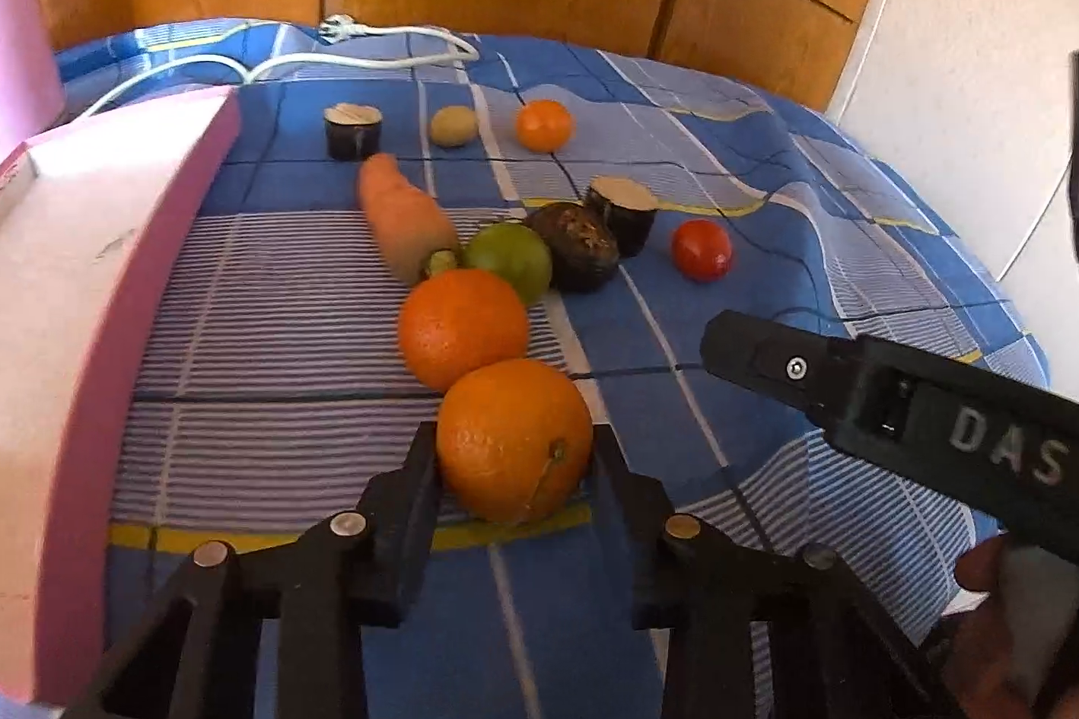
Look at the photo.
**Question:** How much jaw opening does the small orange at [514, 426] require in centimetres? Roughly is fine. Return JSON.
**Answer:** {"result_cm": 4}

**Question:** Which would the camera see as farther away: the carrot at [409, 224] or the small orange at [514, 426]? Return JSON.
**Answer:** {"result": "carrot"}

